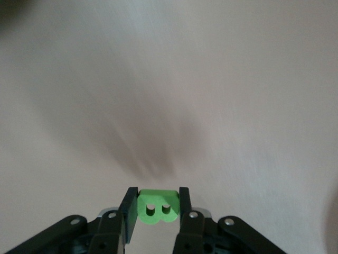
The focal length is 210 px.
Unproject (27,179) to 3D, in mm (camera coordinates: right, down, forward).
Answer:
(-144, 50, 205)

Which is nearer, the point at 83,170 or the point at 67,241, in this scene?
the point at 67,241

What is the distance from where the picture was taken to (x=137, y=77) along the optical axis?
0.598 feet

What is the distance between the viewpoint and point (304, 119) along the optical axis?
17.9cm

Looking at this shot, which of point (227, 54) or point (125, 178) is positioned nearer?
point (227, 54)

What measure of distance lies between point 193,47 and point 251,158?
111 millimetres

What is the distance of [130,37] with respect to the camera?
6.99 inches

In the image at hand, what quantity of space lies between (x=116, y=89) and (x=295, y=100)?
0.521ft

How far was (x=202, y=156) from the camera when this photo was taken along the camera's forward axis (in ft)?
0.622

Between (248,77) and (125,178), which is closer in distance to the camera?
(248,77)

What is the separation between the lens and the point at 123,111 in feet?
0.616

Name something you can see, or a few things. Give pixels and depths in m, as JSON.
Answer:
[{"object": "green letter", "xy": [157, 207], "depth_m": 0.148}]

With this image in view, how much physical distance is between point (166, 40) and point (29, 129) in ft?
0.510

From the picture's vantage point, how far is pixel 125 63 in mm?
181

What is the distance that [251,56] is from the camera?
17.3 cm

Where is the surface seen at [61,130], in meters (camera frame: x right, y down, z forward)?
(-0.104, 0.001, 0.195)

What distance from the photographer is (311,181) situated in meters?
0.186

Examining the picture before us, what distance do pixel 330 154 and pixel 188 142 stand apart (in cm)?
12.7
